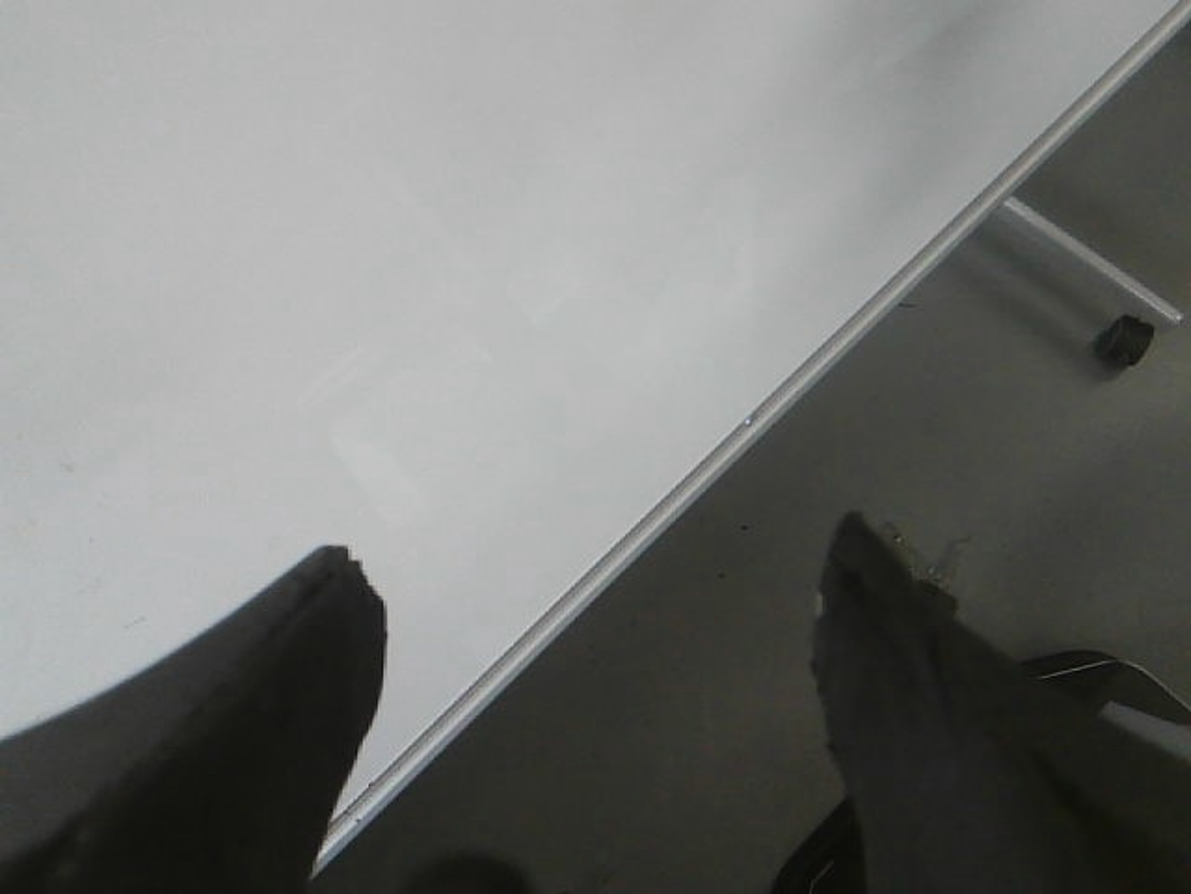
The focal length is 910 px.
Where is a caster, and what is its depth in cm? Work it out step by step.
Pixel: (1121, 336)
Edge pixels: (1109, 326), (1142, 359)
Size in the image = sqrt((1142 - 1109)**2 + (359 - 326)**2) = 47 px
Actual size ~ 5.8 cm
Distance from the camera = focal length * actual size / size in the image = 910 * 5.8 / 47 = 112.3 cm
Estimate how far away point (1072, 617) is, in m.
1.098
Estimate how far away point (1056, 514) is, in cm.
114.7
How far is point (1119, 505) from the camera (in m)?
1.146
